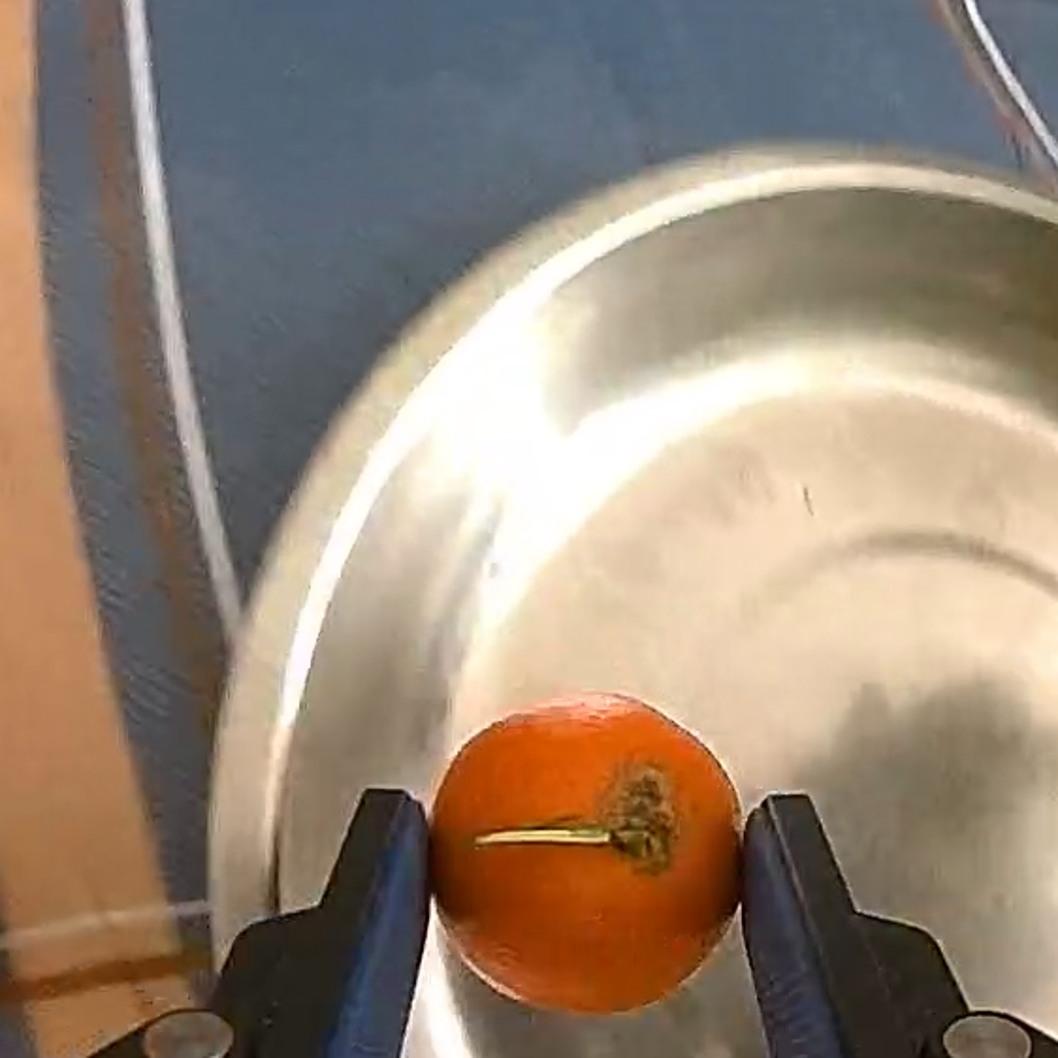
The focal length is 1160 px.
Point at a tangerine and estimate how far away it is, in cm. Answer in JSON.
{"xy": [577, 827], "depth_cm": 11.3}
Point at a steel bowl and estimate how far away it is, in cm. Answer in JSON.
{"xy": [776, 445], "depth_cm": 19.5}
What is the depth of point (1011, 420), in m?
0.209
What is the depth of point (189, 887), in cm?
14.9
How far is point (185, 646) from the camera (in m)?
0.160
